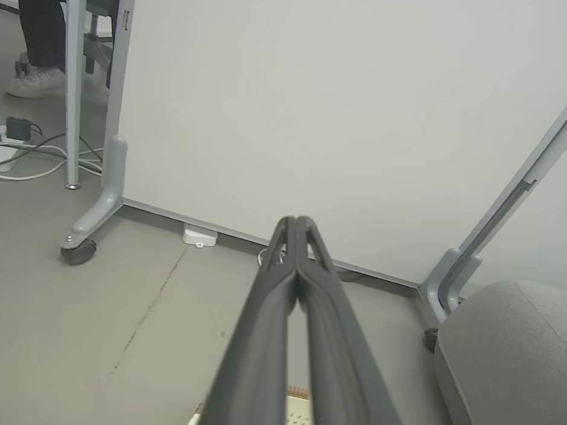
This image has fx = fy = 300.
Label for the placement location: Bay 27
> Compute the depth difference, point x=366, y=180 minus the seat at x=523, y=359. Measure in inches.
My estimate is 11.3 inches.
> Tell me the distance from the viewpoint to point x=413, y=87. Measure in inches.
Its depth is about 25.1 inches.
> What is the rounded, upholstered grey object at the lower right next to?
A leg of the wheeled whiteboard
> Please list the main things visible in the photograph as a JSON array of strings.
["whiteboard on wheels", "grey floor", "gripper fingers", "grey upholstered object", "cables", "white shoe", "table leg", "black power adapter", "small white box"]
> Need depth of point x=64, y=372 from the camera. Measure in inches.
Close to 20.3 inches.
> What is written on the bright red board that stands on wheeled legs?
The board on wheeled legs is white rather than red, and no writing is visible on it.
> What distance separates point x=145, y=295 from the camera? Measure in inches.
The depth is 27.2 inches.
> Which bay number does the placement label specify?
Bay 27
